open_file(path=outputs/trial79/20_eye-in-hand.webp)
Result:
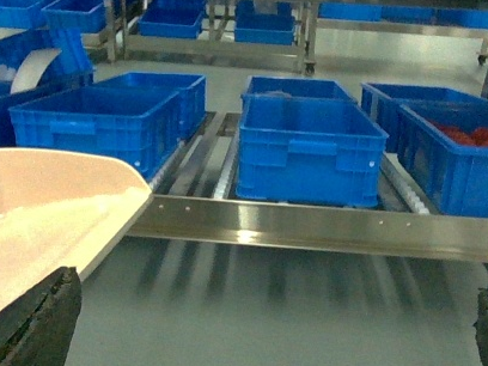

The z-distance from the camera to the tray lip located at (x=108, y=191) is 0.402 metres.
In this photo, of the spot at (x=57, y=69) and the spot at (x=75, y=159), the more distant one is the spot at (x=57, y=69).
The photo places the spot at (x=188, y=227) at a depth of 0.969 metres.
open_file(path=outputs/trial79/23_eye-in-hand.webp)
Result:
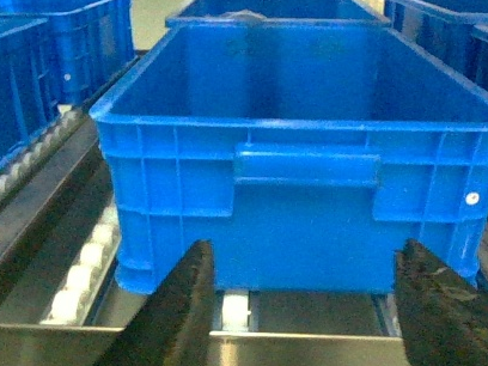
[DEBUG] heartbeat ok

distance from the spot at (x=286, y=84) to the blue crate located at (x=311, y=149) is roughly 0.432 metres
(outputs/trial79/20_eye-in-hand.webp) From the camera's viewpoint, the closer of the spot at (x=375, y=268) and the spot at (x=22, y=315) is the spot at (x=22, y=315).
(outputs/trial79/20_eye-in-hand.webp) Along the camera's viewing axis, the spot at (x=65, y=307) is 0.095 metres out.
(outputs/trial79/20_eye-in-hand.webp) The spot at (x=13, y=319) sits 0.082 metres from the camera.
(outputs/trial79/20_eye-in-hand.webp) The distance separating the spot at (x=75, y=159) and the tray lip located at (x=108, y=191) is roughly 0.038 metres.
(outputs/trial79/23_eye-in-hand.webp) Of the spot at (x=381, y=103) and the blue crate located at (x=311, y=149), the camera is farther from the spot at (x=381, y=103).
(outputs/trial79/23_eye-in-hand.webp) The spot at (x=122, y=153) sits 0.351 metres from the camera.
